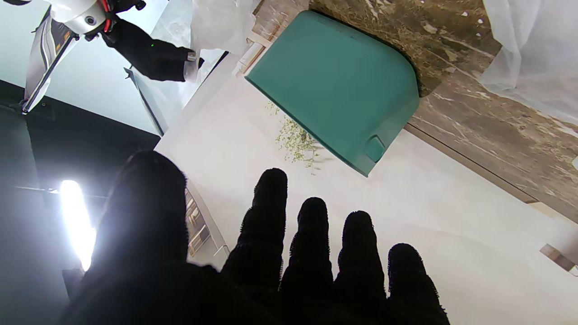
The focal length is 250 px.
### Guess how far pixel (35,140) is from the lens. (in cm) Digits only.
276.3

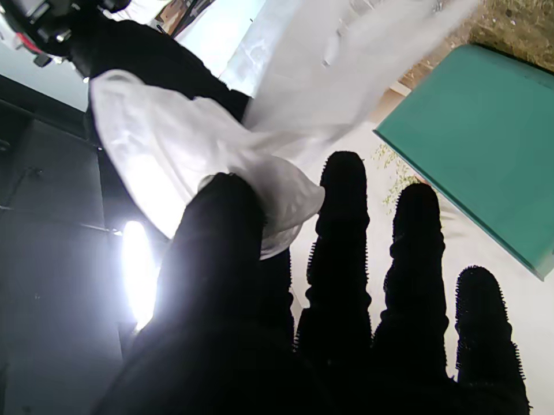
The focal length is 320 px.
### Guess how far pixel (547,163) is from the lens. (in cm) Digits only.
23.9

